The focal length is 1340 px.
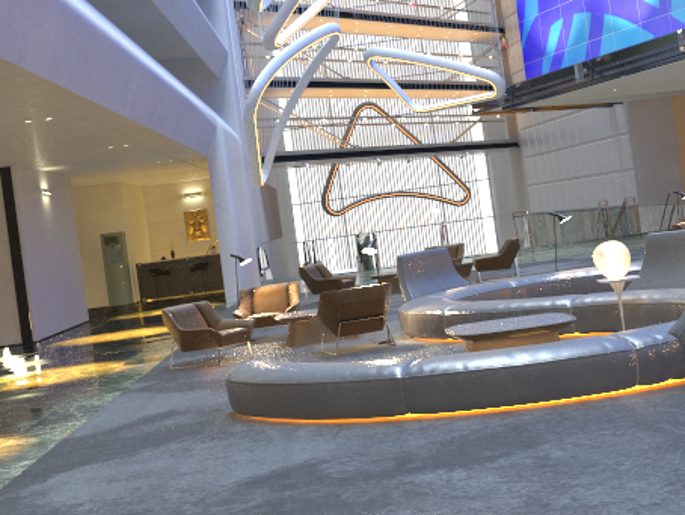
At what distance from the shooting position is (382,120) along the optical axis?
50242mm

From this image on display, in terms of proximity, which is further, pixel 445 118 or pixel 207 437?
pixel 445 118

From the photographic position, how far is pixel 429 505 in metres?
7.19

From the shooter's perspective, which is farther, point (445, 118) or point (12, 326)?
point (445, 118)

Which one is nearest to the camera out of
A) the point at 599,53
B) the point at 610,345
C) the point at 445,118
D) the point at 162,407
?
the point at 610,345

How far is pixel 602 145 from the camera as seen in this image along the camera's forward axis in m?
48.1

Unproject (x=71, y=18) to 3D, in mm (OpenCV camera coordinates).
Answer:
(-2916, -2567, 14286)

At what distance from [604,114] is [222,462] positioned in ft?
131

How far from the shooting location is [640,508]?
21.4ft

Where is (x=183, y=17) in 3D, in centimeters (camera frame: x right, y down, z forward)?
(-339, -511, 2830)

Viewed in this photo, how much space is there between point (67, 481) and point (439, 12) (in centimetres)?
4713

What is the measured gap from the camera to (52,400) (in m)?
15.0

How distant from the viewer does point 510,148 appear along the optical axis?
58903 mm

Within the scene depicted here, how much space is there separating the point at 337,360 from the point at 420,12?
39887 mm

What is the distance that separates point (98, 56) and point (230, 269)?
15216 mm

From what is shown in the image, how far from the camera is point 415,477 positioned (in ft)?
26.1

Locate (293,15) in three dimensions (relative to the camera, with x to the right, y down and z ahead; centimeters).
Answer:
(-172, -845, 4649)

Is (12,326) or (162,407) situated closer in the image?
(162,407)

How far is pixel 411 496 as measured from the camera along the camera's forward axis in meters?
7.48

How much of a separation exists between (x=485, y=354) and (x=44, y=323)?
17.9 metres

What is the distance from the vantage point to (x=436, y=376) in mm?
10030

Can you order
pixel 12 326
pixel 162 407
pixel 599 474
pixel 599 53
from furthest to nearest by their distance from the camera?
pixel 599 53, pixel 12 326, pixel 162 407, pixel 599 474

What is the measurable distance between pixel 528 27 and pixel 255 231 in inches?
402
